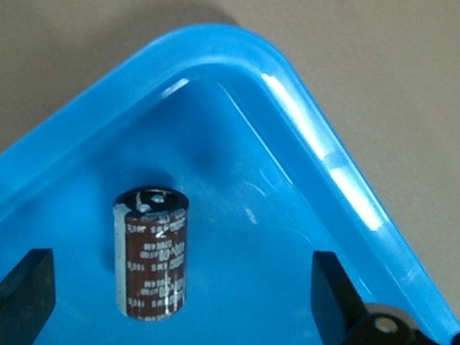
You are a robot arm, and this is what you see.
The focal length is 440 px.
### Is the tray @ (297, 117) left or right of the gripper, and by how much? (in centimeters)
Right 4.2 centimeters.

### Move the jaws to point at the dark brown capacitor @ (152, 253): how far each way? (in centimeters)
Left 1.2 centimeters / up 0.7 centimeters.

